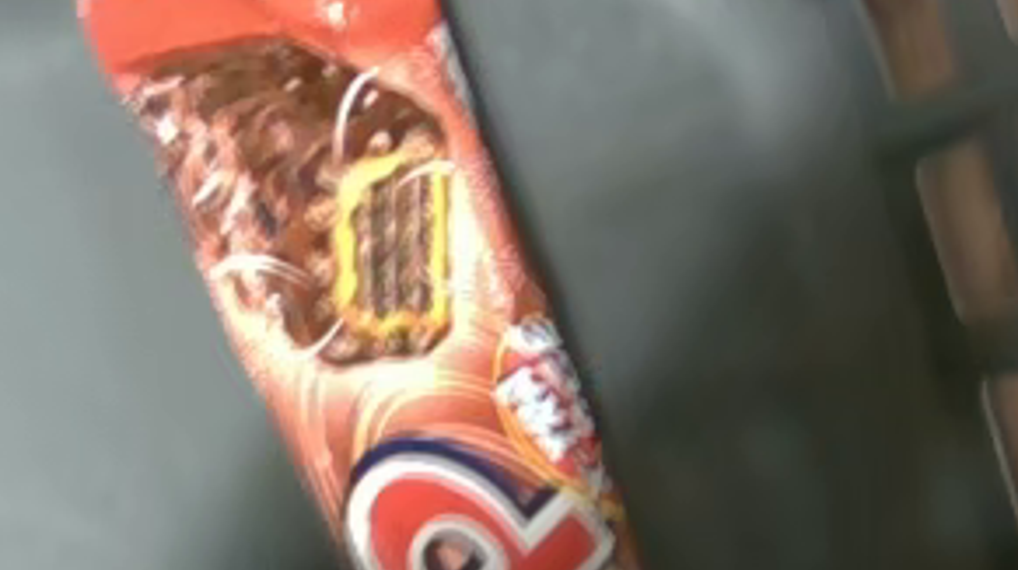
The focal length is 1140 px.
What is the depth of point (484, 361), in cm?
15.9
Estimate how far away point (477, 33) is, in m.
0.178
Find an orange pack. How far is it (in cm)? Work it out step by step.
Location: (281, 68)
Edge pixels: (351, 558), (599, 454)
Size in the image = √((599 − 351)² + (558 − 454)²) = 269 px
Actual size ≈ 3.8 cm
Depth = focal length × actual size / size in the image = 1140 × 3.8 / 269 = 16.1 cm
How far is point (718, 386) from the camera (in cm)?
18.1
